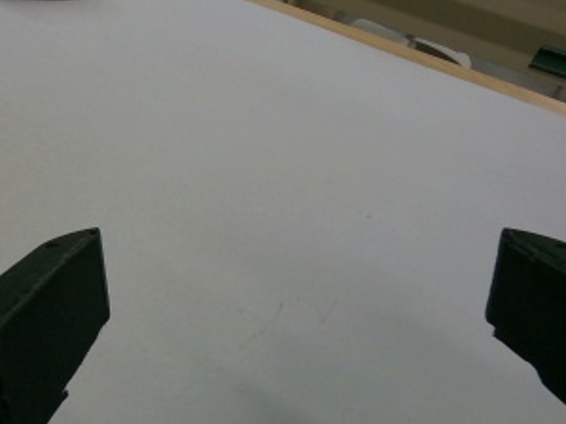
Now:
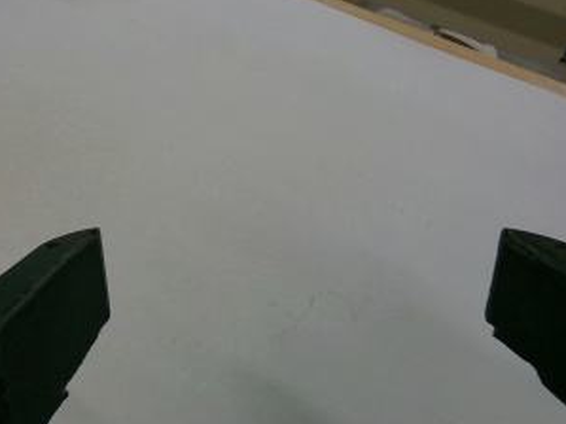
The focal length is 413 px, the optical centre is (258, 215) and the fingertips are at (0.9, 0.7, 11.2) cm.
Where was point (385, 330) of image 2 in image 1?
[364, 334]
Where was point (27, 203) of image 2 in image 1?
out of view
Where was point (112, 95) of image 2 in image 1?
[85, 111]
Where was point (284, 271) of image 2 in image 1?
[258, 279]
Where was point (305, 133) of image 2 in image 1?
[280, 145]
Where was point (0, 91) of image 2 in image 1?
out of view
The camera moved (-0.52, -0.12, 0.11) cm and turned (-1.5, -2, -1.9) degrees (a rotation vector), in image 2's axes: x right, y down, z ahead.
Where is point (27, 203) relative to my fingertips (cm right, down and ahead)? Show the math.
Same point in image 1: out of view, so can't triangulate
Depth by eye ≈ 18.0 cm
Right of the camera = (x − centre x) × depth ÷ focal length = (27 − 258) × 18.0 ÷ 413 = -10.1 cm
Down from the camera = (y − centre y) × depth ÷ focal length = (203 − 215) × 18.0 ÷ 413 = -0.5 cm
Offset = (right, down, depth) − fingertips = (-10.1, -0.5, 18.0) − (0.9, 0.7, 11.2) = (-11.0, -1.2, 6.8) cm
Would the fingertips close on that exact spot? no
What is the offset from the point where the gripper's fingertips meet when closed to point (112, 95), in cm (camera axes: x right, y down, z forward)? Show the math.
Same point in image 1: (85, 111)
Lens distortion: small
With the camera's turn undone = (85, 111) rotated by (1.5, 2, 1.9) degrees = (104, 96)
Parallax in x = 104 − 112 = -8 px, too small to triangulate
Depth by eye ≈ 24.6 cm
Right of the camera = (x − centre x) × depth ÷ focal length = (112 − 258) × 24.6 ÷ 413 = -8.7 cm
Down from the camera = (y − centre y) × depth ÷ focal length = (95 − 215) × 24.6 ÷ 413 = -7.1 cm
Offset = (right, down, depth) − fingertips = (-8.7, -7.1, 24.6) − (0.9, 0.7, 11.2) = (-9.6, -7.8, 13.4) cm
Would the fingertips close on that exact spot? no
